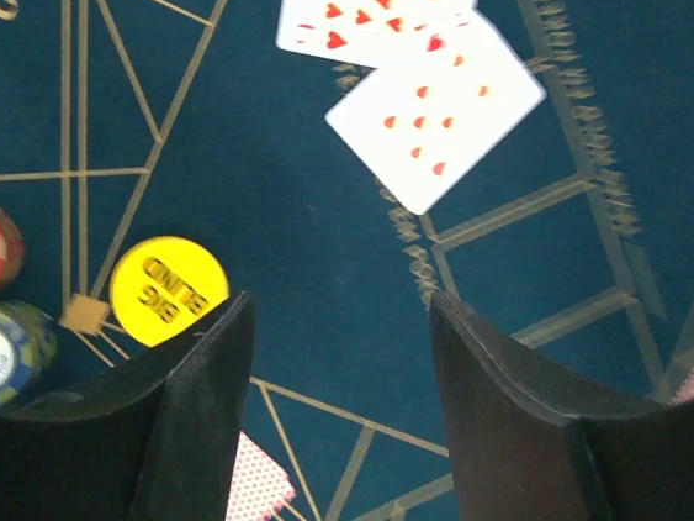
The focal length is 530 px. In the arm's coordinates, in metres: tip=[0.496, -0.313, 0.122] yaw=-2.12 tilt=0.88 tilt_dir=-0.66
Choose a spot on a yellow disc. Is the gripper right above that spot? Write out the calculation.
Yellow disc: at (170, 287)
Going straight down, the gripper lands at: (320, 269)
Error right in the picture ≈ -0.068 m
Error up in the picture ≈ -0.006 m
Picture right, in the arm's axes = (cos(yaw), sin(yaw)) = (cos(-2.12), sin(-2.12)) = (-0.522, -0.853)
Picture up, in the arm's axes = (-sin(yaw), cos(yaw)) = (0.853, -0.522)
Move = error right * picture right + error up * picture up = -0.068 * (-0.522, -0.853) + (-0.006) * (0.853, -0.522) = (0.030, 0.061) m
Goal = tip + move = (0.496, -0.313) + (0.030, 0.061) = (0.526, -0.252) m
Distance to move = sqrt(0.030^2 + 0.061^2) = 0.068 m
Lined up (within 0.02 m)? 0.068 >= 0.02, so no
